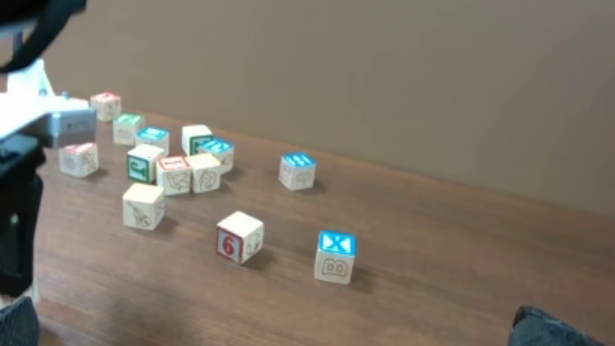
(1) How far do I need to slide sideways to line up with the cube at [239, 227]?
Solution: Looks like 1.2 in to the left.
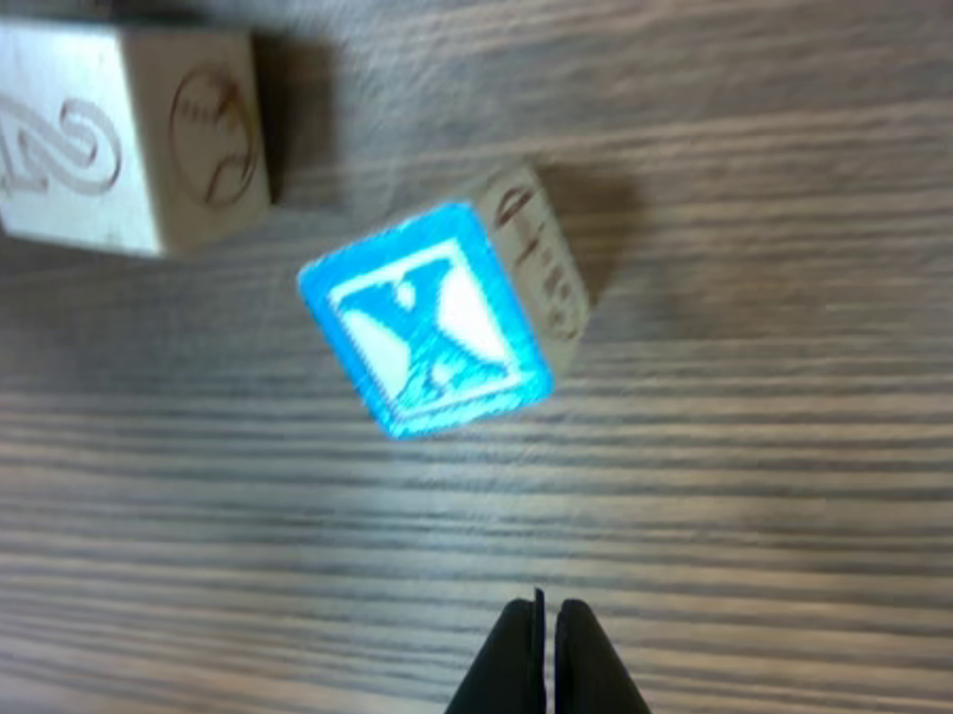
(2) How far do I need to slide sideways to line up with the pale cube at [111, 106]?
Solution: Looks like 2.3 in to the left.
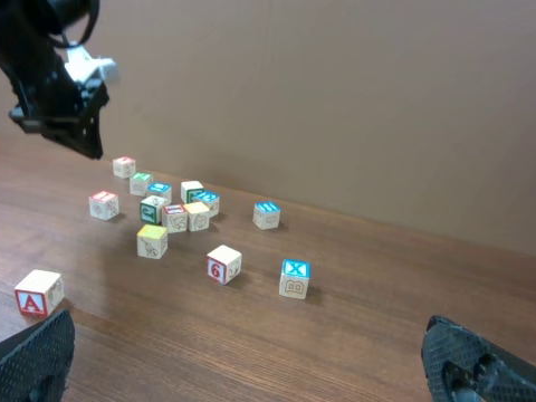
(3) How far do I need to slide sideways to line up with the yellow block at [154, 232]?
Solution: Looks like 4.7 in to the left.
